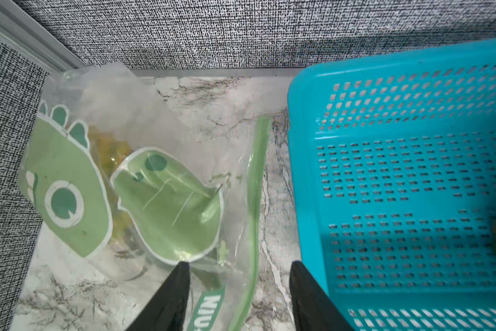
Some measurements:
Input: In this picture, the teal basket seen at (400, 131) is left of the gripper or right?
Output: Right.
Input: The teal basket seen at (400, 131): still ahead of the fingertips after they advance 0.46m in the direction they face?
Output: Nope.
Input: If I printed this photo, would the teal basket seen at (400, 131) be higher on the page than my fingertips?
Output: Yep.
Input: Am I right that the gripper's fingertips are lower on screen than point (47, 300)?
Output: Nope.
